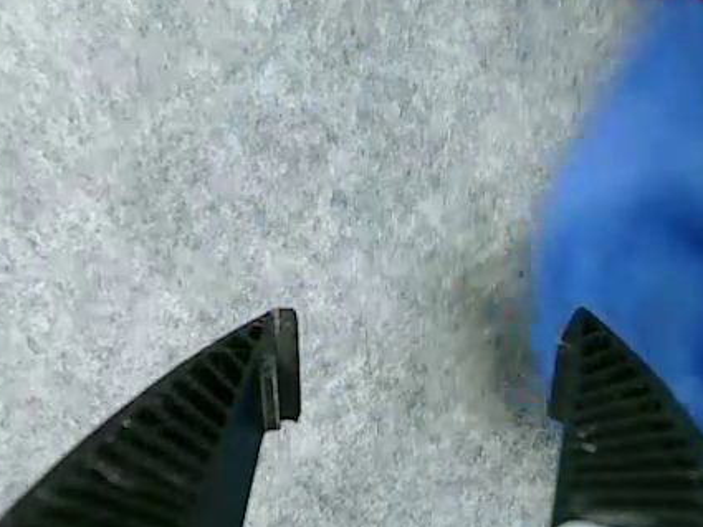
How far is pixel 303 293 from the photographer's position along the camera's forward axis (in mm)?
191

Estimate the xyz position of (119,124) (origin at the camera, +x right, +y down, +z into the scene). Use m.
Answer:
(-0.055, -0.033, 0.176)

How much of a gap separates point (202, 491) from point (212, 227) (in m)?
0.101

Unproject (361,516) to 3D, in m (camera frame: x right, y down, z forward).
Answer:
(0.003, 0.068, 0.210)

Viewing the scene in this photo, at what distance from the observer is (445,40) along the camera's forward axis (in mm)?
172

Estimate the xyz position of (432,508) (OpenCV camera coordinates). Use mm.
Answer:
(22, 66, 210)

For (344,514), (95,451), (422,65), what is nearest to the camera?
(95,451)

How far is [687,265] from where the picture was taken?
0.187 meters

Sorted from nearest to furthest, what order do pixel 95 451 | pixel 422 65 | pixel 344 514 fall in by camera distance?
pixel 95 451
pixel 422 65
pixel 344 514

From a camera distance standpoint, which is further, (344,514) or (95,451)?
(344,514)

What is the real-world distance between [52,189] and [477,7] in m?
0.110

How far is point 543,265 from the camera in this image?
189 millimetres

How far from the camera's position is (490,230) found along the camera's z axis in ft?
0.612

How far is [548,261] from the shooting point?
0.189m

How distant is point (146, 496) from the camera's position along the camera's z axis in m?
0.089

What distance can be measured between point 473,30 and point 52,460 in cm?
15.5

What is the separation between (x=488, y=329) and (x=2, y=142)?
12.8 cm

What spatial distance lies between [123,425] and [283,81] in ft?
0.323

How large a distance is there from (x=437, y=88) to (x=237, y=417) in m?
0.100

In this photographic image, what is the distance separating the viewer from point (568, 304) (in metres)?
0.191

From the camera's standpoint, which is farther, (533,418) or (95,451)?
(533,418)

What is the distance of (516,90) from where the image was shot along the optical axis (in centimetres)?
17.6
